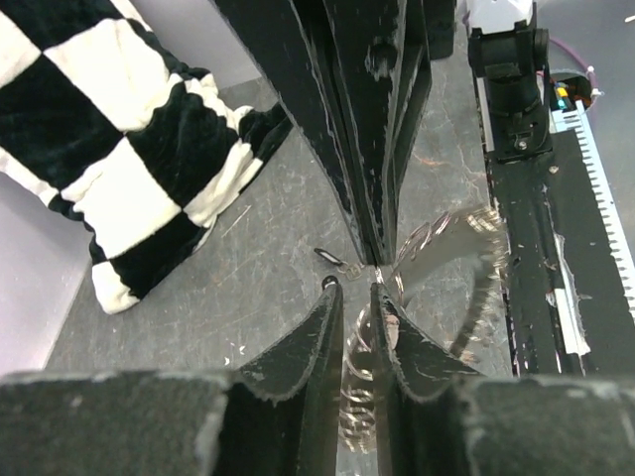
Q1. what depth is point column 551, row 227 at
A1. 0.464 m.

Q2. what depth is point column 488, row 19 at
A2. 0.451 m.

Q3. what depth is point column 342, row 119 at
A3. 0.126 m.

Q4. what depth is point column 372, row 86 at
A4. 0.116 m.

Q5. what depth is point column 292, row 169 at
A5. 0.712 m.

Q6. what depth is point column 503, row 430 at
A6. 0.030 m.

